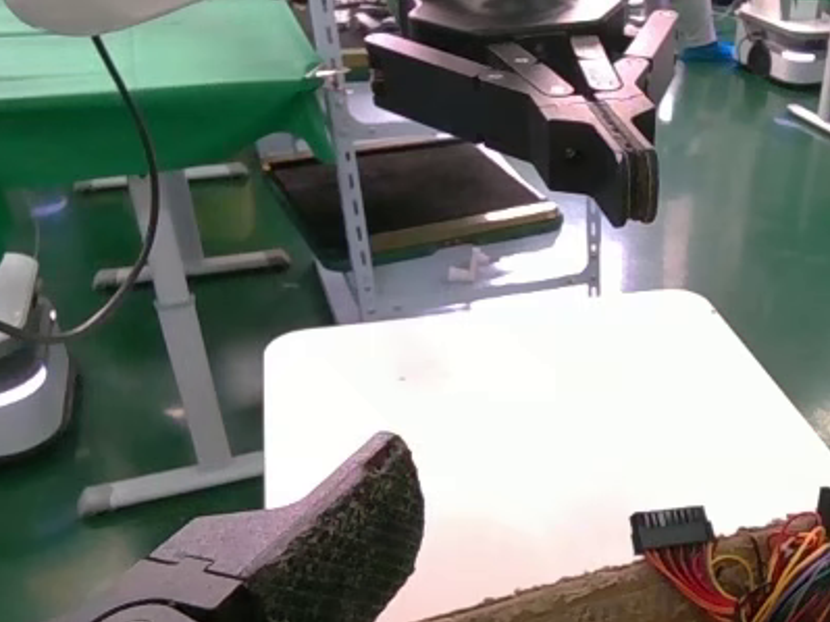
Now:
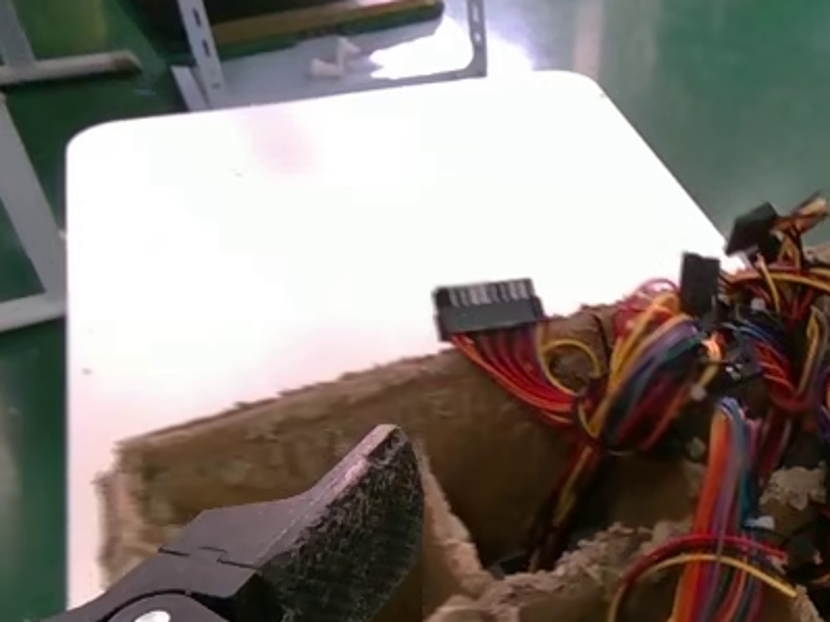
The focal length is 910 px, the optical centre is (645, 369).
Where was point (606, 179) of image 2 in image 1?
[721, 389]
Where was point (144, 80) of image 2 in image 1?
[292, 274]
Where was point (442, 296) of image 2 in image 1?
[637, 518]
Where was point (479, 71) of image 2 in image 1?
[592, 277]
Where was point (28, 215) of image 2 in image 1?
[196, 396]
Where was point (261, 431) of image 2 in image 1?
out of view
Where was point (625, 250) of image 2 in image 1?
[740, 455]
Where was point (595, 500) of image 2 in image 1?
out of view
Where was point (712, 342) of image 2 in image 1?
out of view
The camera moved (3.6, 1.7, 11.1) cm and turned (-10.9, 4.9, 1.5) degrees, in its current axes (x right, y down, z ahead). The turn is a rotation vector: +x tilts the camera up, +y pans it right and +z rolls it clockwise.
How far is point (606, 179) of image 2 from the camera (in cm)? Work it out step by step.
Same point in image 1: (721, 389)
Lens distortion: small
Corrected for the turn = (721, 389) rotated by (10.9, -4.9, -1.5) degrees = (642, 214)
Parallax in x = 642 - 606 = 36 px
Pixels from centre = 642 - 645 = -3 px
Depth = (focal length · move right - pixels from centre · move ahead) / parallax = (910 · 3.6 - (-3) · 11.1) / 36 = (3276 - (-33.3)) / 36 = 3309.3 / 36 = 91.9 cm
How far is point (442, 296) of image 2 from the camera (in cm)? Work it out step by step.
Same point in image 1: (637, 518)
Lens distortion: small
Corrected for the turn = (637, 518) rotated by (10.9, -4.9, -1.5) degrees = (561, 345)
Parallax in x = 561 - 442 = 119 px
Pixels from centre = 561 - 645 = -84 px
Depth = (focal length · move right - pixels from centre · move ahead) / parallax = (910 · 3.6 - (-84) · 11.1) / 119 = (3276 - (-932.4)) / 119 = 4208.4 / 119 = 35.4 cm
